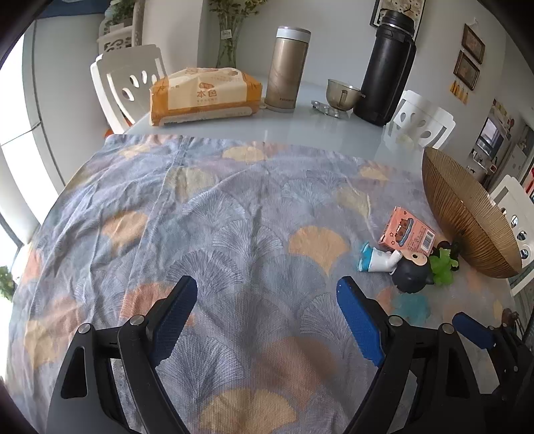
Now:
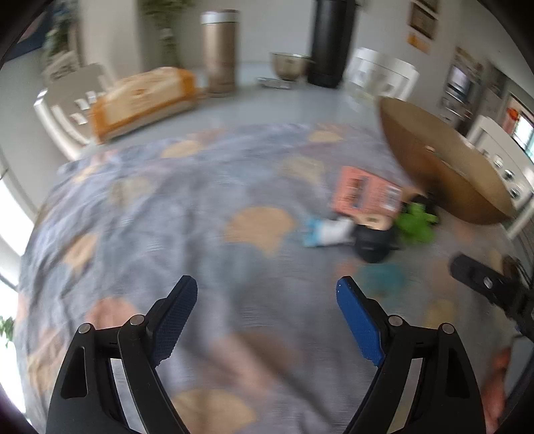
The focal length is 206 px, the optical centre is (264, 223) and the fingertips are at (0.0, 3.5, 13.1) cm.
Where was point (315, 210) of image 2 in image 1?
[365, 240]
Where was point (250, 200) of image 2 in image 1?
[311, 219]
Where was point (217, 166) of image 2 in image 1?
[281, 179]
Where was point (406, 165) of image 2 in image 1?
[437, 213]
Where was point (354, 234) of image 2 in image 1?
[396, 266]
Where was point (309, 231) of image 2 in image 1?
[360, 257]
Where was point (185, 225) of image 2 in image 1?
[249, 228]
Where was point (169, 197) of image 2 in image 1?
[233, 198]
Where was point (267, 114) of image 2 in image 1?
[316, 138]
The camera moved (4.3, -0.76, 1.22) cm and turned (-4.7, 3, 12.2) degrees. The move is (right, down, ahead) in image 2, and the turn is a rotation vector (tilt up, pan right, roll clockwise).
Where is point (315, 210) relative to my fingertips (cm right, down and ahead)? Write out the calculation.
Same point in image 1: (365, 240)
Lens distortion: too large to triangulate
Depth by eye ≈ 17.7 cm
Right of the camera = (x - centre x) * depth / focal length = (315 - 264) * 17.7 / 206 = 4.4 cm
Down from the camera = (y - centre y) * depth / focal length = (210 - 223) * 17.7 / 206 = -1.1 cm
From the fingertips = (right, down, depth) - fingertips = (4.4, -1.1, 17.7) - (0.0, 3.5, 13.1) = (4.4, -4.6, 4.6) cm
Between the fingers? no
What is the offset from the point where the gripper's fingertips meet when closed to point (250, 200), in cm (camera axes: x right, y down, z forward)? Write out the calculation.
Same point in image 1: (311, 219)
Lens distortion: small
Corrected for the turn = (311, 219) rotated by (4.7, -3, -12.2) degrees = (296, 194)
Shift in x = 296 - 250 = 46 px
Pixels from centre = 296 - 264 = 32 px
Depth = (focal length * move right - pixels from centre * move ahead) / shift = (206 * 4.3 - 32 * 1.22) / 46 = (885.8 - 39.04) / 46 = 846.76 / 46 = 18.4 cm
Right of the camera = (x - centre x) * depth / focal length = (250 - 264) * 18.4 / 206 = -1.3 cm
Down from the camera = (y - centre y) * depth / focal length = (200 - 223) * 18.4 / 206 = -2.1 cm
From the fingertips = (right, down, depth) - fingertips = (-1.3, -2.1, 18.4) - (0.0, 3.5, 13.1) = (-1.3, -5.6, 5.3) cm
Between the fingers? no
